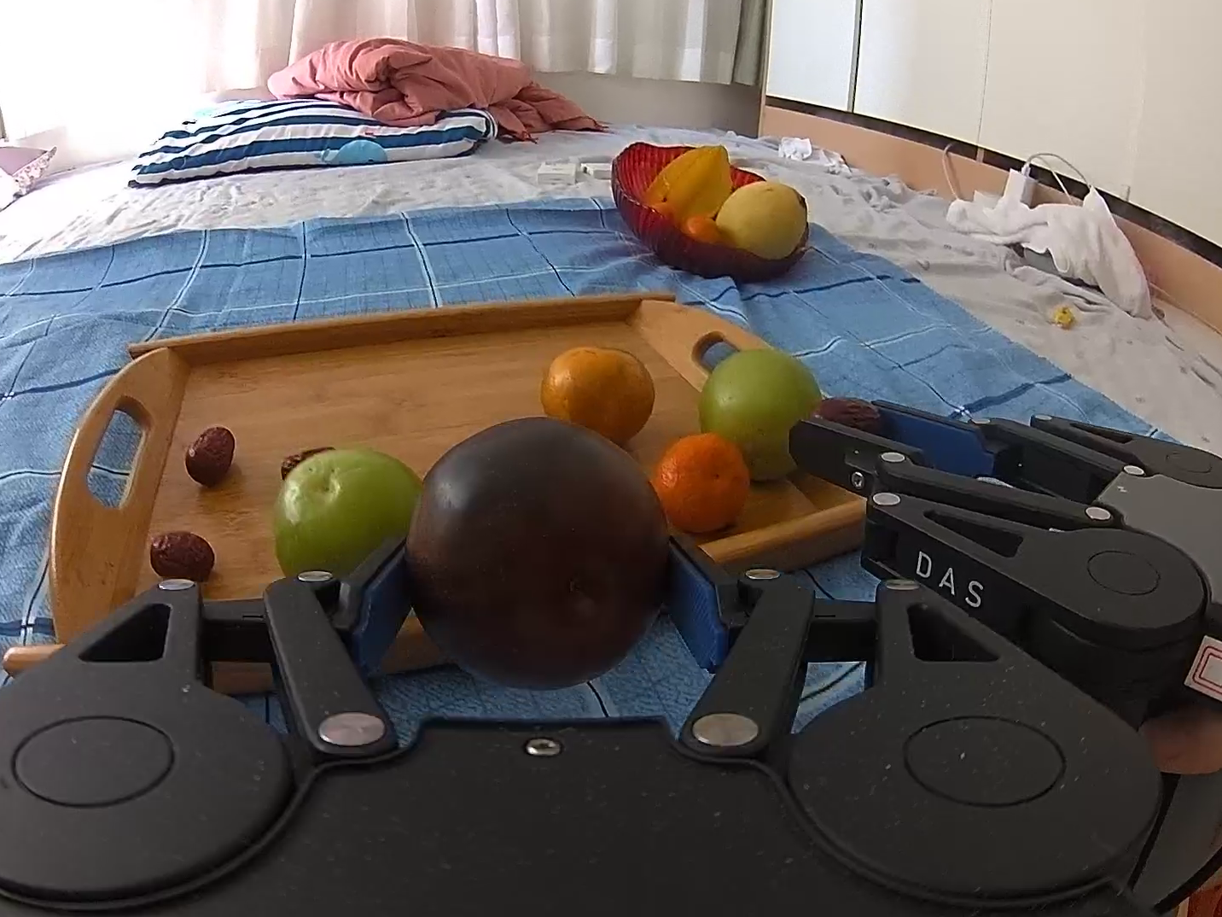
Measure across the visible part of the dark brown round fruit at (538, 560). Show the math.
Physical span: about 5.8 cm
Edges: (502, 683), (579, 427)
Span in pixels = sqrt((579 - 502)^2 + (683 - 427)^2) = 267 px
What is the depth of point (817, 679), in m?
0.19
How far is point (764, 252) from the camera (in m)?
0.56
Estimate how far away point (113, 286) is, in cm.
49.9
